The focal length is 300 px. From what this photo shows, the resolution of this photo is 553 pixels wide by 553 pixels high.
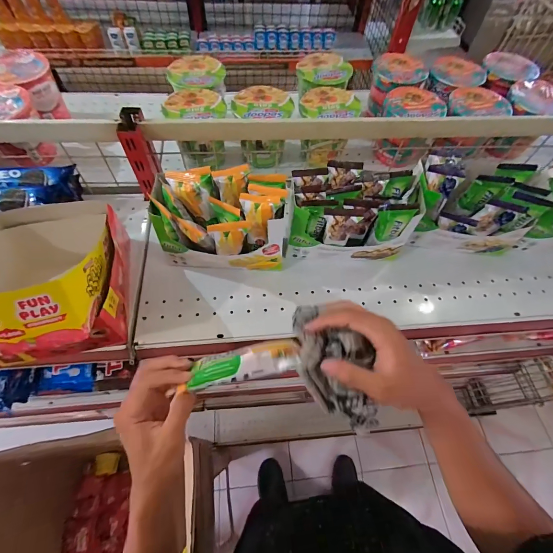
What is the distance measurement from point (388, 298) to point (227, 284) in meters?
0.251

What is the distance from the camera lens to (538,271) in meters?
0.497

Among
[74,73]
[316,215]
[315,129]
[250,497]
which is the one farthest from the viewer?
[74,73]

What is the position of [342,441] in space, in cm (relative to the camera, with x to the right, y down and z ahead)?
(29.1, 72.2, 132.4)

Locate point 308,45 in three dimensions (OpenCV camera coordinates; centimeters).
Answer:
(14.7, -106.7, 139.3)

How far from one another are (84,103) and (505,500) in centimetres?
97.4

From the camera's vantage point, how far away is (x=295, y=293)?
466mm

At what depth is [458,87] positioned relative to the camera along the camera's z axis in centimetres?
56.3

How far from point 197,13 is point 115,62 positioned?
47.3cm

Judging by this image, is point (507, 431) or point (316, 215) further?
point (507, 431)

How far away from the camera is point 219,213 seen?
1.317 feet

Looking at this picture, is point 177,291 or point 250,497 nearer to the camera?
point 177,291

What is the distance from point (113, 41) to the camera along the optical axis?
1328 millimetres

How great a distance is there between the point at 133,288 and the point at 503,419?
1787 mm

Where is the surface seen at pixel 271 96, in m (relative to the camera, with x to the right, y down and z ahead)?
(-0.008, -0.323, 0.542)

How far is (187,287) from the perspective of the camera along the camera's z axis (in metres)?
0.466

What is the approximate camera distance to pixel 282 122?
51.8cm

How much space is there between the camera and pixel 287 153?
633mm

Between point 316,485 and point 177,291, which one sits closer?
point 177,291

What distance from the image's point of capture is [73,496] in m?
0.793

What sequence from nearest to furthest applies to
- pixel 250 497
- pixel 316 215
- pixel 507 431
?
1. pixel 316 215
2. pixel 250 497
3. pixel 507 431

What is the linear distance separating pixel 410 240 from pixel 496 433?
1.527 m

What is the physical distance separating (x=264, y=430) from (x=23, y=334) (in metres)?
1.057
